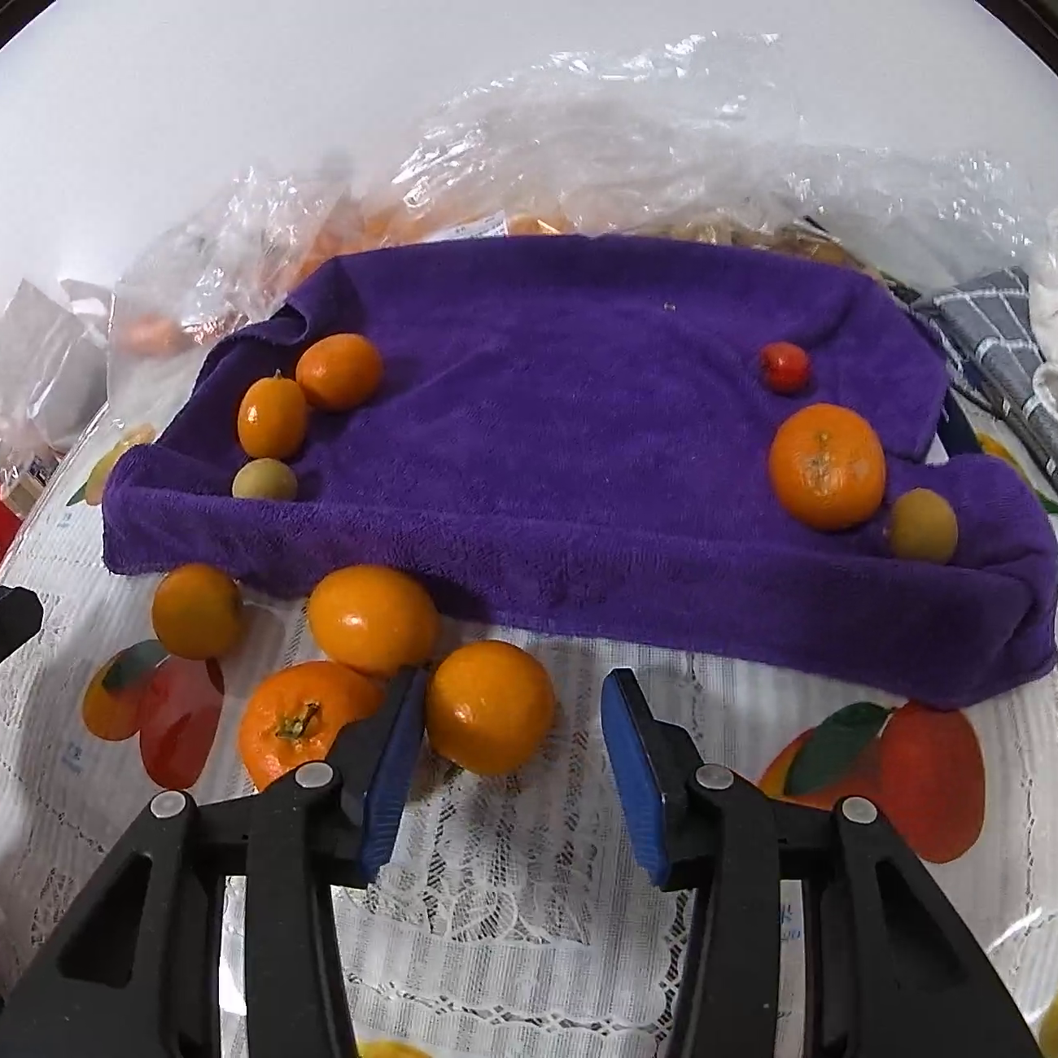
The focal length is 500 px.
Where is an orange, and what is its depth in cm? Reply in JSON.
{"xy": [492, 703], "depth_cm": 10.1}
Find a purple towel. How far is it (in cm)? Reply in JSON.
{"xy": [560, 446], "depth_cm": 18.1}
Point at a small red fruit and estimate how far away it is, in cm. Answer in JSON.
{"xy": [786, 365], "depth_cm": 17.3}
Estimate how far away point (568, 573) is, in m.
0.121
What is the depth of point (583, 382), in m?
0.202
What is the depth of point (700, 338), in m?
0.205
